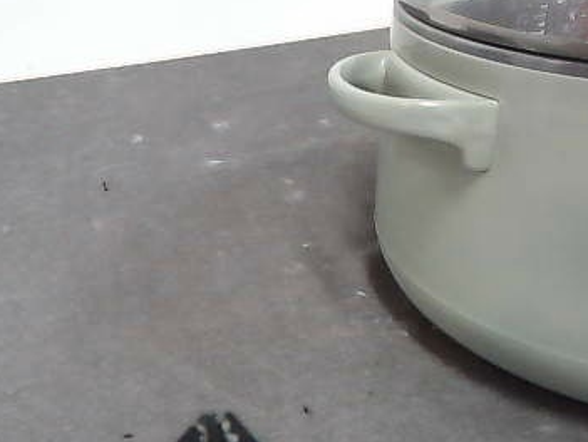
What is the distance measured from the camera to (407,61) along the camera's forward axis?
0.292 m

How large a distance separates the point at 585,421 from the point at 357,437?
0.277ft

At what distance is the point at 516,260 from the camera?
0.878ft

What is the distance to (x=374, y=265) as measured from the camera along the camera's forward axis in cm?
39.8

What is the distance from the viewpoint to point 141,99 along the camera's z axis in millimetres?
648

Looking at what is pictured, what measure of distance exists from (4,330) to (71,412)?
76mm

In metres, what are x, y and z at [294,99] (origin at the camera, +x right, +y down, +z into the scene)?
(-0.001, -0.098, 0.629)

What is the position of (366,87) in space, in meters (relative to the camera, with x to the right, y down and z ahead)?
(0.028, -0.052, 0.311)

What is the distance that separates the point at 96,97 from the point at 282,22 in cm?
22.0

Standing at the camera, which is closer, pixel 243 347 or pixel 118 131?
pixel 243 347

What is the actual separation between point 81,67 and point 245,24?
166 millimetres

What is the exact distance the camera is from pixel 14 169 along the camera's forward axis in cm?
52.9

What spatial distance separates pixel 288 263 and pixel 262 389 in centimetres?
10.1

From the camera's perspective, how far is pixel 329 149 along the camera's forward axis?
0.533m

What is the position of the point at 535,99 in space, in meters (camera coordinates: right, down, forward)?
(0.072, -0.036, 0.244)

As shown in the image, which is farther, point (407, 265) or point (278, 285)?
point (278, 285)

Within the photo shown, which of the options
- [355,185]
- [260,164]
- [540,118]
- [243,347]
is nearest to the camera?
[540,118]

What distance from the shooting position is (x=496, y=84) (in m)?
0.254

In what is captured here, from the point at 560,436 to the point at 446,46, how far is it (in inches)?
5.79

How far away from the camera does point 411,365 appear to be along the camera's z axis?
32.5 centimetres

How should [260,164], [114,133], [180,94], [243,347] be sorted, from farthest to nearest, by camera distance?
[180,94] > [114,133] > [260,164] > [243,347]

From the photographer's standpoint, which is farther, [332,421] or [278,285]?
[278,285]

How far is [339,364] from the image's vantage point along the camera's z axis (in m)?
0.327
